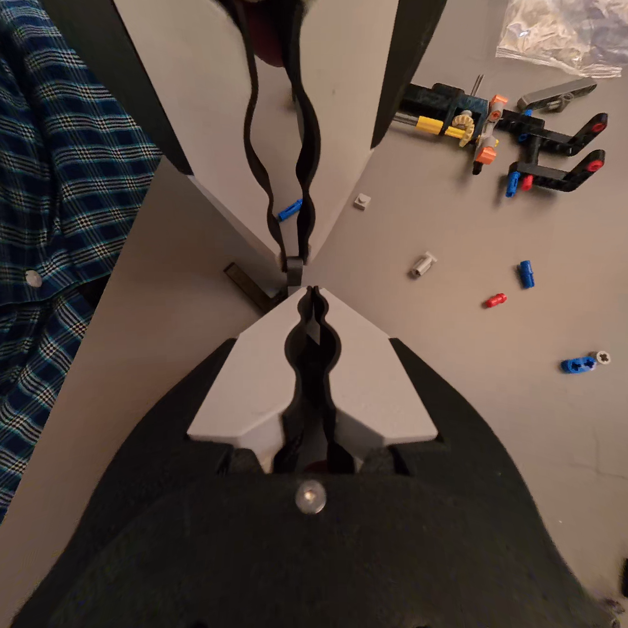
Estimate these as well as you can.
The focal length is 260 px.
Prompt: Does the point at <42, 91> appear deeper in the image than the point at <384, 393>? Answer yes or no.
Response: yes

Prompt: what is distance of the point at <557, 278> to the camera
Response: about 15.8 centimeters

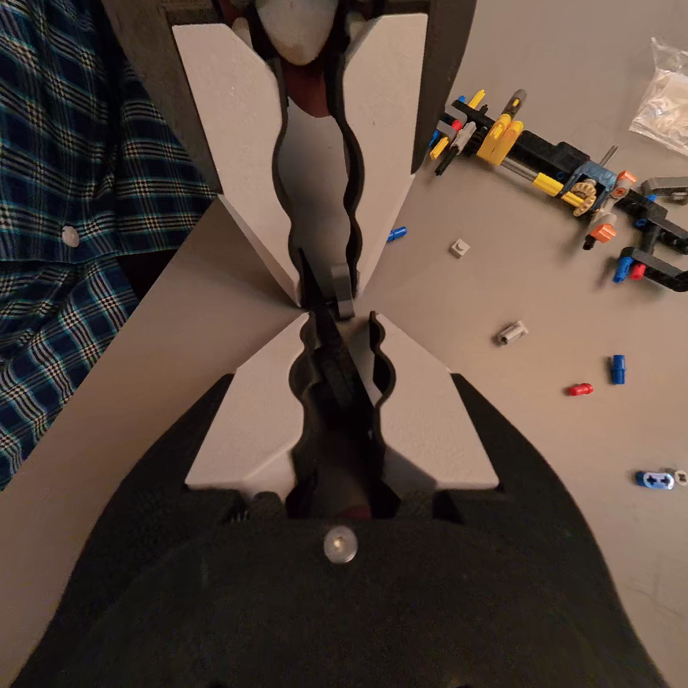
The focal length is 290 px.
Prompt: Does the point at <62, 454> appear deeper in the image than the point at <120, 125>? Answer yes or no.
Response: no

Prompt: what is distance of the point at <3, 216> to the camera
Response: about 10.3 centimeters

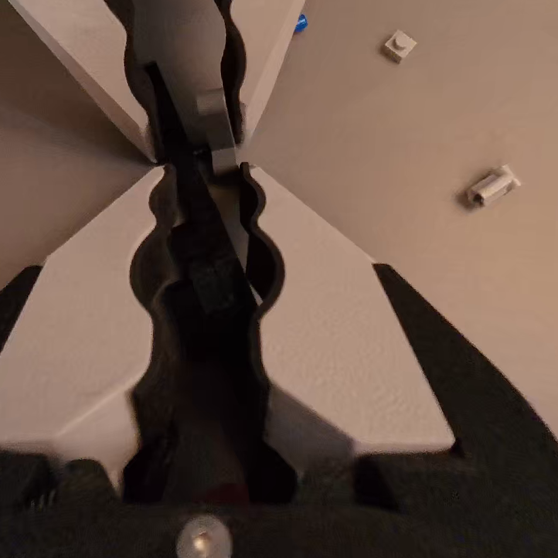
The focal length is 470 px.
Prompt: Does the point at <410, 110> appear deeper in the image than the point at <111, 394>? Answer yes or no.
Response: yes

Prompt: what is distance of the point at <149, 160> to the camera
Response: about 14.7 centimeters

